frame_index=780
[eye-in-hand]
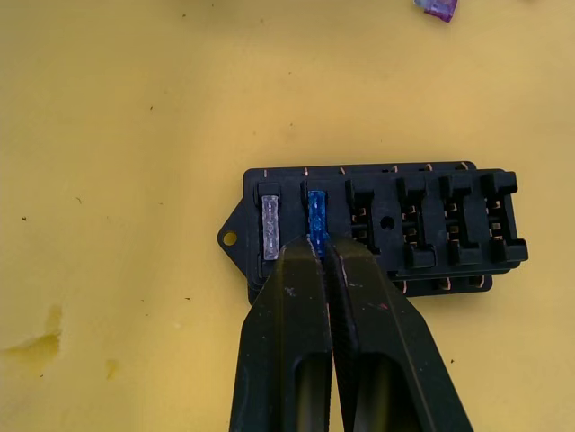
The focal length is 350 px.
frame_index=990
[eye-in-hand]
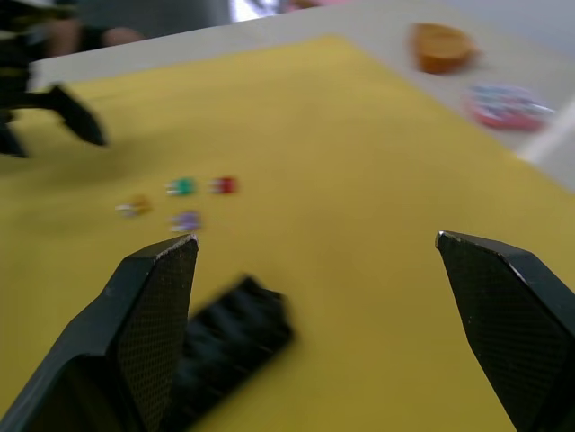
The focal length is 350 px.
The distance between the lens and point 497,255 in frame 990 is 0.074 m.
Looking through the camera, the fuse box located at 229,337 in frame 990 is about 0.187 m away.
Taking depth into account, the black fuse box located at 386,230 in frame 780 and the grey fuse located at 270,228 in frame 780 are 0.039 m apart.
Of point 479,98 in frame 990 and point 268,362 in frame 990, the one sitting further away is point 479,98 in frame 990.
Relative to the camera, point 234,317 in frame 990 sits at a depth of 0.195 m.
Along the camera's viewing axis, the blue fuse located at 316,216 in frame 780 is 0.110 m out.
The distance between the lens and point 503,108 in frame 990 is 0.430 m.
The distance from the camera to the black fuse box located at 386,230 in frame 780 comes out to 0.116 m.
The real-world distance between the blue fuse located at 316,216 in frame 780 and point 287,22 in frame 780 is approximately 0.094 m.
